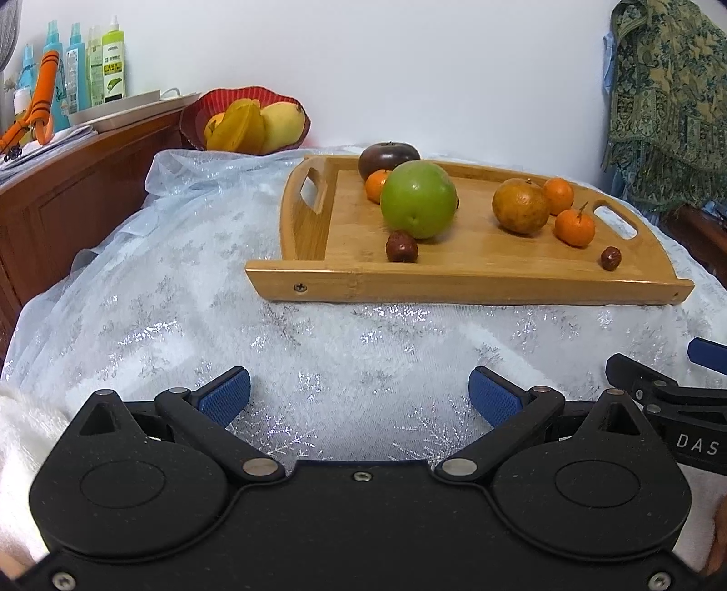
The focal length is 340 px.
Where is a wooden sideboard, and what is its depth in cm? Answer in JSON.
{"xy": [79, 177], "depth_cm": 25.8}
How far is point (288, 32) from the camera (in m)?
0.520
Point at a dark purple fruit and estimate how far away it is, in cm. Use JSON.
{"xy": [380, 157], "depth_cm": 32.5}
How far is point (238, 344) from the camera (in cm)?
17.9
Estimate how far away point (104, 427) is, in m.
0.071
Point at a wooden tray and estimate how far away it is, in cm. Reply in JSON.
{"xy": [331, 242], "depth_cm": 25.1}
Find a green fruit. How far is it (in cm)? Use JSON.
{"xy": [417, 196], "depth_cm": 22.8}
